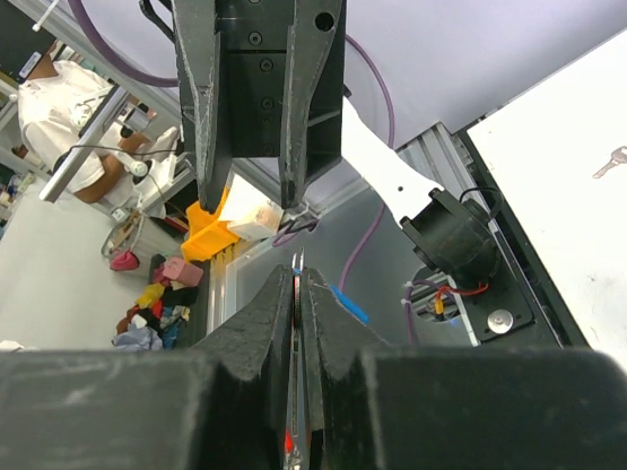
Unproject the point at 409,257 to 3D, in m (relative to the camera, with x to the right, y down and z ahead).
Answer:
(0.145, 0.033, 0.678)

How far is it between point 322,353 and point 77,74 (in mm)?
1681

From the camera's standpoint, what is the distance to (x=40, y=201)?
2491 millimetres

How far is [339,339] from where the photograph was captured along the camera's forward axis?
0.285ft

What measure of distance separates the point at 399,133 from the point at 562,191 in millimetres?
295

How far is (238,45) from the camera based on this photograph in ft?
0.631

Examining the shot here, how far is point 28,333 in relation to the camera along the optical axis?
2.071m

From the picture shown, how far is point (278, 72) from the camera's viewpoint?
0.197 metres

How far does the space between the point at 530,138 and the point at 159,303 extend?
7.360 ft

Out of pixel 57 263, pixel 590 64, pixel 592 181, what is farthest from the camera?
pixel 57 263

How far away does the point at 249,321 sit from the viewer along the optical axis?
97mm

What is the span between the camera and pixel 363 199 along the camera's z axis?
81.0 cm

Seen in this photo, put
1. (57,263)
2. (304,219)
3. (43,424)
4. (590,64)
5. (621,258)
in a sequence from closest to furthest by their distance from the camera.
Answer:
(43,424)
(621,258)
(590,64)
(304,219)
(57,263)

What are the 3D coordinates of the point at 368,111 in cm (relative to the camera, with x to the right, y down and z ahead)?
(9.3, -20.8, 74.3)

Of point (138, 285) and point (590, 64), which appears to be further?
point (138, 285)

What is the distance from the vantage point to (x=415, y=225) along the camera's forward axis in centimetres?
50.5

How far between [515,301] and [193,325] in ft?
6.761

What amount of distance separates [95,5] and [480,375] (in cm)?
67.2

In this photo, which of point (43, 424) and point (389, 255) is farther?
point (389, 255)

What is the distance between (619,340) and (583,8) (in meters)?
0.484

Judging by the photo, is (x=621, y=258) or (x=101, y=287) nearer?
(x=621, y=258)

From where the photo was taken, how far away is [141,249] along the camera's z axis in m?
2.650

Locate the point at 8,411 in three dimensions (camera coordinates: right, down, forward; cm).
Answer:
(-2.2, 1.3, 3.1)
